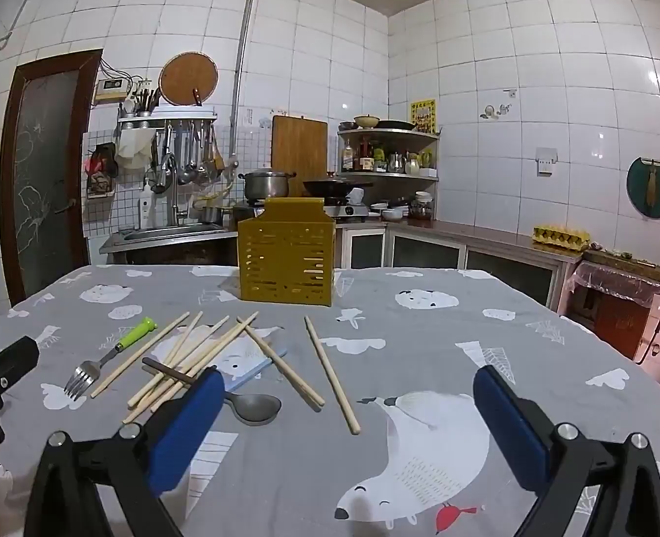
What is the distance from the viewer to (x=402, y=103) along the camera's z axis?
223.4 centimetres

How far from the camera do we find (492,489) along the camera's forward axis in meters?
0.140

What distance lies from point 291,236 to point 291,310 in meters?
0.112

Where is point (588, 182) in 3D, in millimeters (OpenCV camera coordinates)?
(1452, -510, 1191)

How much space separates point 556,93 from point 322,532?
213.6 centimetres

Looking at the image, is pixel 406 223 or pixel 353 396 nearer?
pixel 353 396

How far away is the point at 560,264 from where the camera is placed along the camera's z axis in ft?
3.207

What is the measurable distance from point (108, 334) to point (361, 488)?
0.374m

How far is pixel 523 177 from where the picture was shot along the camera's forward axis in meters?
1.542

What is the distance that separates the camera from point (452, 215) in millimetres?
2034

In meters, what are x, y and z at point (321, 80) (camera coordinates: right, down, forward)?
(-0.079, -1.405, 1.948)

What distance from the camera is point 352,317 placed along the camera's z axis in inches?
16.89

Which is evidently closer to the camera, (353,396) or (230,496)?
(230,496)

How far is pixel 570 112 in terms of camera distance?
1176 millimetres

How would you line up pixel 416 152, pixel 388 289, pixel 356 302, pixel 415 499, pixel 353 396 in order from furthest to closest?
pixel 416 152
pixel 388 289
pixel 356 302
pixel 353 396
pixel 415 499

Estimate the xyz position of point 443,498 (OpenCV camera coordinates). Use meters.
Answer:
(0.071, 0.147, 0.142)

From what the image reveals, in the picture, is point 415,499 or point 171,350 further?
point 171,350

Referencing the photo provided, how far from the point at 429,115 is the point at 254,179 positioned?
4.803ft

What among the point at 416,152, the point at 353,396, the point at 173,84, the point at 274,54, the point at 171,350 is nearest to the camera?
the point at 353,396

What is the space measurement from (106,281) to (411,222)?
1.621 metres

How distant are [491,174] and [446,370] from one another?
1.862 metres

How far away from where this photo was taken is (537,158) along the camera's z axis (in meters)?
1.436

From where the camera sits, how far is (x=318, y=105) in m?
1.981
